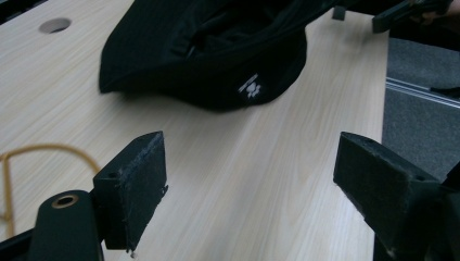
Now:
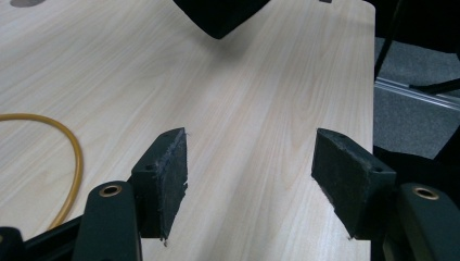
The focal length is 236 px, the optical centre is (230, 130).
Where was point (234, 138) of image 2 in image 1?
[243, 170]
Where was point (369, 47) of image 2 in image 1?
[381, 70]
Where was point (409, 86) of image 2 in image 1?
[430, 89]
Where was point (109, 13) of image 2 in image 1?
hidden
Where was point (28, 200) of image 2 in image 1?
hidden
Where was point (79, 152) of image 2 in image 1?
hidden
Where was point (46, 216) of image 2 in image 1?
hidden
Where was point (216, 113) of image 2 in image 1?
[227, 144]
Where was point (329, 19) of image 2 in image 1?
[341, 39]
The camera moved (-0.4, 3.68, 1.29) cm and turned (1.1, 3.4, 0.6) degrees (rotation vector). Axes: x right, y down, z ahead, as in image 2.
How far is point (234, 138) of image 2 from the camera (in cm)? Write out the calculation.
Match in image 1: (243, 170)
Lens distortion: small
Corrected for the turn = (243, 170) rotated by (-1.1, -3.4, -0.6) degrees = (229, 175)
Parallax in y = 175 - 138 = 37 px
Pixels from centre = 175 - 130 = 45 px
Depth = (focal length * move down - pixels from centre * move ahead) / parallax = (236 * 3.68 - 45 * 1.29) / 37 = (868.48 - 58.05) / 37 = 810.43 / 37 = 21.9 cm
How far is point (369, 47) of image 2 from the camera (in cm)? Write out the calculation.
Match in image 1: (381, 70)
Lens distortion: small
Corrected for the turn = (381, 70) rotated by (-1.1, -3.4, -0.6) degrees = (361, 75)
Parallax in y = 75 - 47 = 28 px
Pixels from centre = 75 - 130 = -55 px
Depth = (focal length * move down - pixels from centre * move ahead) / parallax = (236 * 3.68 - (-55) * 1.29) / 28 = (868.48 - (-70.95)) / 28 = 939.43 / 28 = 33.6 cm
